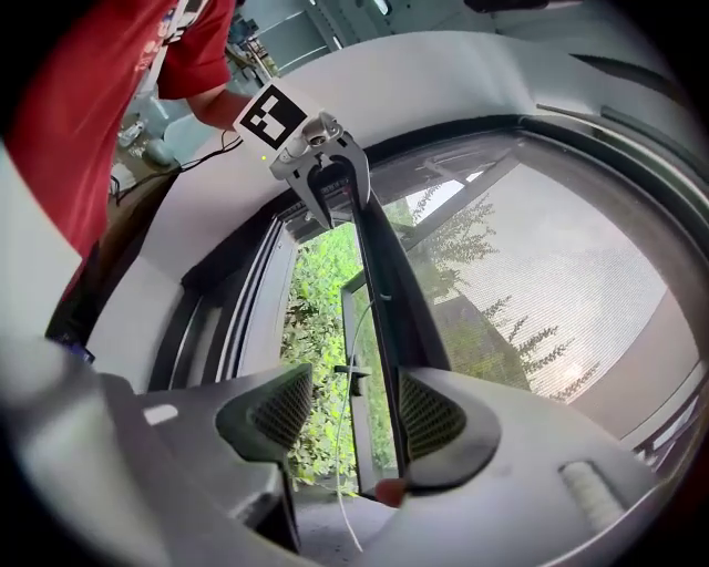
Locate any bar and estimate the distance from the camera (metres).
<388, 298>, 0.12 m
